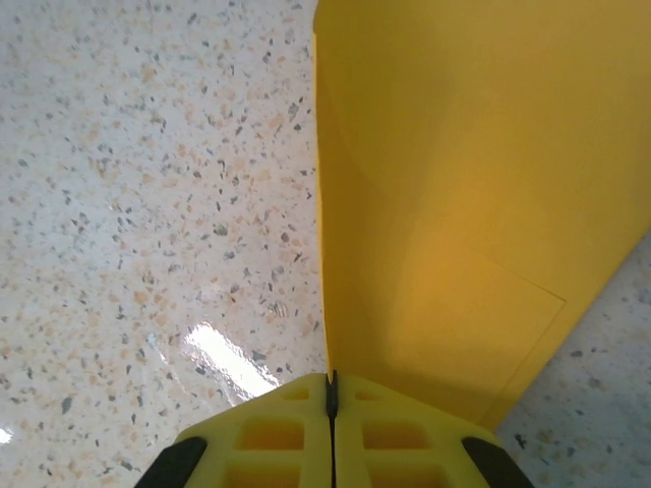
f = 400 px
Relative to where the jaws point in the wrist view, the paper plane at 458,194 is 4 cm up.
The off-center distance of the paper plane at 458,194 from the gripper centerline is 3 cm right.
